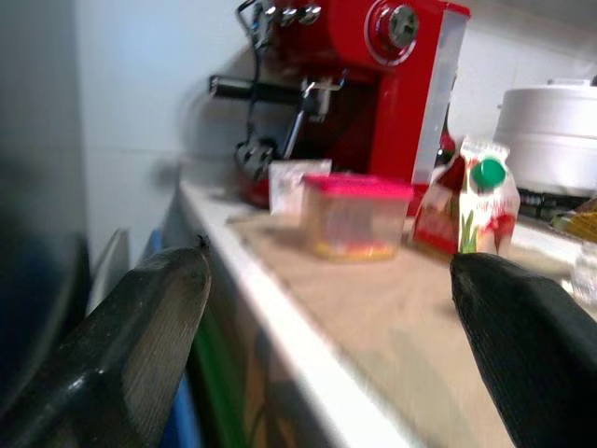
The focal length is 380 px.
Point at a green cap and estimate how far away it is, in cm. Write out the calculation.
Location: (488, 173)
Opposite edges: (481, 161), (496, 185)
Span in the image = √((496 - 481)² + (185 - 161)²) = 28 px
Physical span ≈ 2.4 cm
Distance from the camera = focal length · physical span / span in the image = 380 · 2.4 / 28 = 32.6 cm
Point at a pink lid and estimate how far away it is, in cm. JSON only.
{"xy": [357, 186], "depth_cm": 31.0}
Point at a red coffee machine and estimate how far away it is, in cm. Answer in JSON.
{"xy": [367, 65], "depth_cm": 43.4}
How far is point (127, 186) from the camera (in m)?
0.559
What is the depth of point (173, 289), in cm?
7.5
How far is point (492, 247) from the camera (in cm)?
33.1
